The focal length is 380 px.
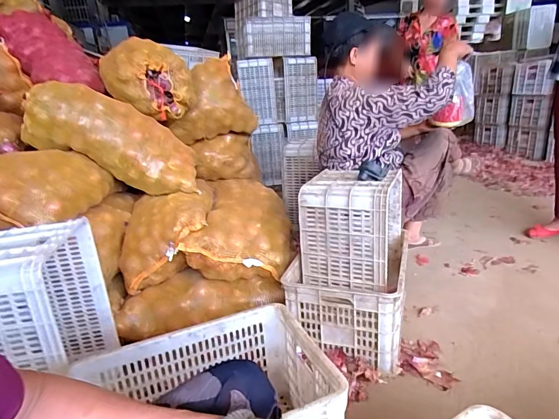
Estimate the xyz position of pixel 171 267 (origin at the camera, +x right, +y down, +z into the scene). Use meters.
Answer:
(-0.387, 0.208, 1.360)

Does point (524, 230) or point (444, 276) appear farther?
point (524, 230)

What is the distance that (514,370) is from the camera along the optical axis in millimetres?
1096

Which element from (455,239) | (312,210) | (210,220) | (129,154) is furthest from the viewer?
(455,239)

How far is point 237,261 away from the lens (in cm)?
127.3

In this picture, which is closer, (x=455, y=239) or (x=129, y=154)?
(x=129, y=154)

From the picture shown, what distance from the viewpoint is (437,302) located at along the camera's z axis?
1458mm

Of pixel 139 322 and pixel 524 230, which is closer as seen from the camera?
pixel 139 322

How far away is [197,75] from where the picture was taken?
5.745ft

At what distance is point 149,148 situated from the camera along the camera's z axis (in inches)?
58.73

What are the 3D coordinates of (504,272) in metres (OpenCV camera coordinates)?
(0.971, 0.273, 1.634)

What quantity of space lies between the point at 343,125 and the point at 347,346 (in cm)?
80.7

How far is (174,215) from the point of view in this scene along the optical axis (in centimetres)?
131.4

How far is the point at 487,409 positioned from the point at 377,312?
0.416 meters

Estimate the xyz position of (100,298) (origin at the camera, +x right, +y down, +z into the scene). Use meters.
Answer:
(-0.557, 0.279, 1.179)

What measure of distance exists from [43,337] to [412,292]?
1.304 metres

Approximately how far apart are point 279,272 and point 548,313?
95.6 centimetres

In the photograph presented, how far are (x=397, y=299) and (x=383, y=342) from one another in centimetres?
14.3

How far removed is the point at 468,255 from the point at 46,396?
177.0 cm

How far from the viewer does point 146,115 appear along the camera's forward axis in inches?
63.02

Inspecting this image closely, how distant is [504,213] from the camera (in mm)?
2248

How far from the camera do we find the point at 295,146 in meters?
2.070

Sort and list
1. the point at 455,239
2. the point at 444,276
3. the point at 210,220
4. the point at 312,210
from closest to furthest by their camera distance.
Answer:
1. the point at 312,210
2. the point at 210,220
3. the point at 444,276
4. the point at 455,239
